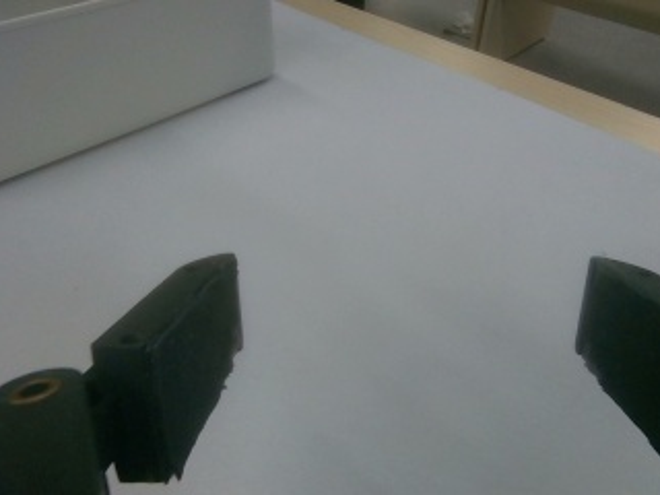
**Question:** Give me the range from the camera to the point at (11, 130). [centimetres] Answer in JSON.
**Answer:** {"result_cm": 30.3}

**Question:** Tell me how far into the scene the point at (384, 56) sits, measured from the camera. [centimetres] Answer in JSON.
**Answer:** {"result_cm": 43.0}

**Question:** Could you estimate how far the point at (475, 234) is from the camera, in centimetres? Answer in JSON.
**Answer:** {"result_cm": 26.3}

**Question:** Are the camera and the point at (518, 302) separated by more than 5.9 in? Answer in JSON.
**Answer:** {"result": true}

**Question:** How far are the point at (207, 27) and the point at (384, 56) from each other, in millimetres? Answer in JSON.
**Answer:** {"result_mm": 170}

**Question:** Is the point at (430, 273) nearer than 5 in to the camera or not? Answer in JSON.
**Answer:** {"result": false}

